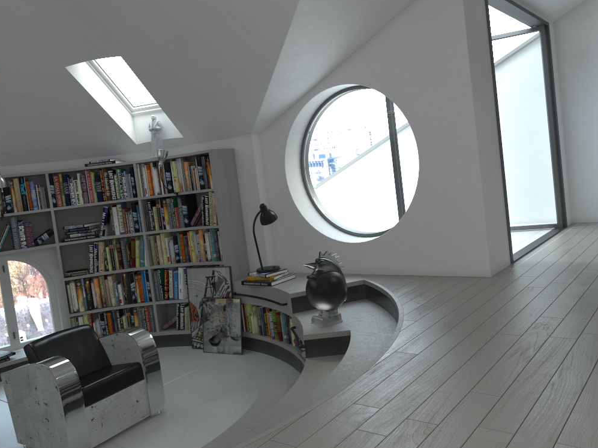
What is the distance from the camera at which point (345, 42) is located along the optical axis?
4427mm

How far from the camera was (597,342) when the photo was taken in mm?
2598

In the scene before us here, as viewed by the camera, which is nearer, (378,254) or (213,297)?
(378,254)

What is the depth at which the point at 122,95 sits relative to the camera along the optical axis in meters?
5.59

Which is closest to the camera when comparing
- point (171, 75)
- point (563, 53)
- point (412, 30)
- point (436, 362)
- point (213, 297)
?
point (436, 362)

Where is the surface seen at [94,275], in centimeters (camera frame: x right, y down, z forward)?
(-221, 55, 575)

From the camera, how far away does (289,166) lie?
5.43 metres

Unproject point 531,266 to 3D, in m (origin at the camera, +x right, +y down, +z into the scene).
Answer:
(1.94, 0.35, 4.45)

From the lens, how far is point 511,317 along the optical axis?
3.15m

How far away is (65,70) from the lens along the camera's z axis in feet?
15.9

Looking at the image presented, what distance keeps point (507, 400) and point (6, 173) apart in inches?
216

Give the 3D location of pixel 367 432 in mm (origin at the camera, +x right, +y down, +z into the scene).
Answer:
(255, 777, 2004)

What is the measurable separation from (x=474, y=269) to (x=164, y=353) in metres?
3.29

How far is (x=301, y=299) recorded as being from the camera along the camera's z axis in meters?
4.57

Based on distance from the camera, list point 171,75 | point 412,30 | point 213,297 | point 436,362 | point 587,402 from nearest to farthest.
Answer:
point 587,402, point 436,362, point 412,30, point 171,75, point 213,297

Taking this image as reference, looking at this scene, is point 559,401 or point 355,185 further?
point 355,185

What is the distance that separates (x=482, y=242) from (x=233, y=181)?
2.59 meters

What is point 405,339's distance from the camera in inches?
118

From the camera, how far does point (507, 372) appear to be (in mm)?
2385

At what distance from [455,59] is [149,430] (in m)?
3.62

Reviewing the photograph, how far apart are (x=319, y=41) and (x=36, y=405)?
3.36 m

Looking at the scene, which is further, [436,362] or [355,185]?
[355,185]

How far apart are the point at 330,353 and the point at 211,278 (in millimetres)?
1992
